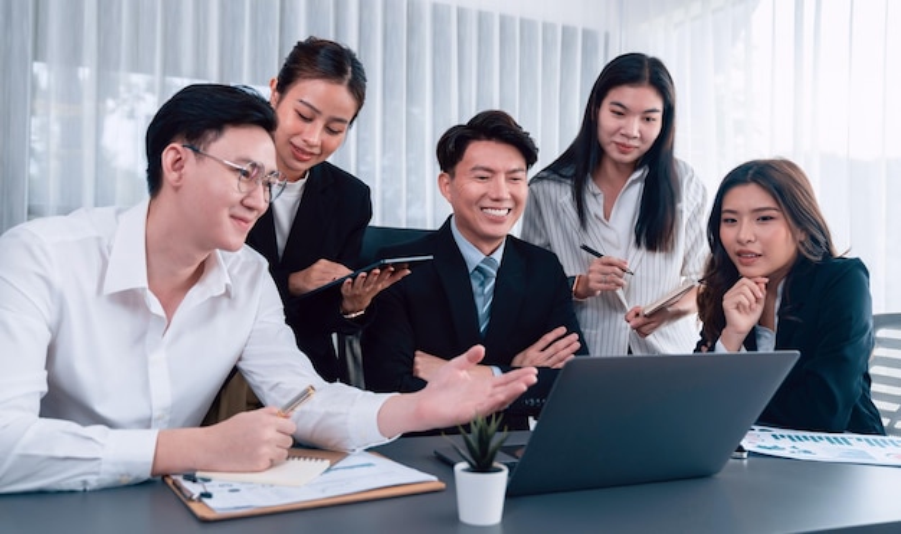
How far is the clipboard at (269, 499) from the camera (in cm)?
95.8
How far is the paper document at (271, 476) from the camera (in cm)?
105.4
